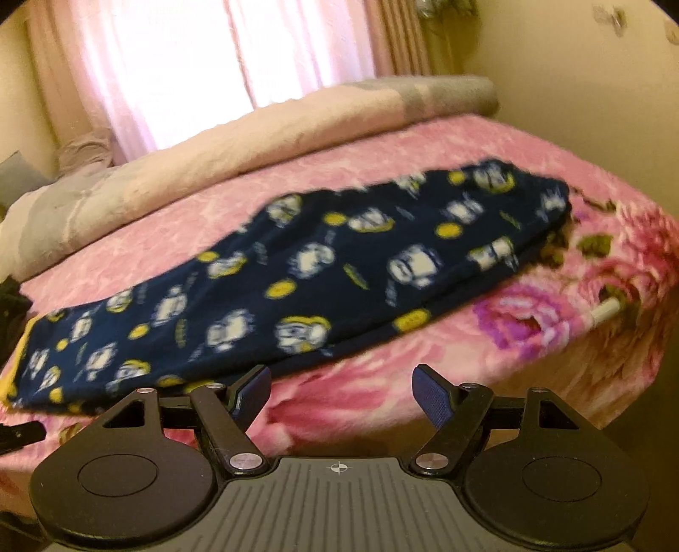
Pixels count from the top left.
Can you estimate how far the spot at pixel column 479, row 329 is from the bed at column 425, row 140?
(a) 16.5 cm (b) 31.6 cm (c) 60.4 cm
-> c
Straight-line distance, the spot at pixel column 343, row 524 to the spot at pixel column 397, row 36?
(a) 368.6 cm (b) 600.4 cm (c) 978.2 cm (d) 226.3 cm
-> d
Where along the depth axis is the spot at pixel column 479, row 329, counting from the camera?
(a) 8.2 cm (b) 4.6 cm (c) 25.9 cm (d) 14.5 cm
-> c
Please determine how far apart the spot at pixel column 261, row 97 and the spot at pixel column 361, row 352 are.
(a) 196.9 cm (b) 59.6 cm (c) 108.3 cm (d) 32.8 cm
-> a
Of the bed at column 425, row 140 and the spot at pixel column 397, row 36, which has the smaller depth?
(a) the bed at column 425, row 140 (b) the spot at pixel column 397, row 36
-> a
As seen in the photo, which lies farther from the camera: the spot at pixel column 261, row 97 or the spot at pixel column 343, row 524?
(a) the spot at pixel column 343, row 524 (b) the spot at pixel column 261, row 97
-> b
Is it the spot at pixel column 478, row 225 or the spot at pixel column 361, row 352 that's closer to the camera?
(a) the spot at pixel column 478, row 225 (b) the spot at pixel column 361, row 352
-> b
How far is the spot at pixel column 101, row 108 from me, looking through this camera?
(a) 138.7 cm (b) 84.9 cm
-> a
